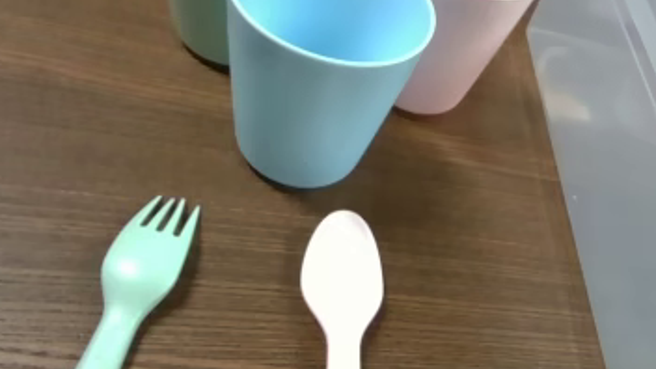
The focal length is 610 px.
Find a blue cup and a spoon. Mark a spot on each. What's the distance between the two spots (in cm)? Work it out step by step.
Blue cup: pixel (330, 8), depth ≈ 25.7 cm
Spoon: pixel (341, 267), depth ≈ 24.4 cm
Offset across the image ≈ 11.0 cm
Depth offset = 25.7 - 24.4 = 1.3 cm
Straight-line distance = sqrt(offset across the image^2 + depth offset^2) = sqrt(11.0^2 + 1.3^2) = 11.1 cm
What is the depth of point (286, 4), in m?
0.250
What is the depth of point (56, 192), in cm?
23.0
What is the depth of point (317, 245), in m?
0.247
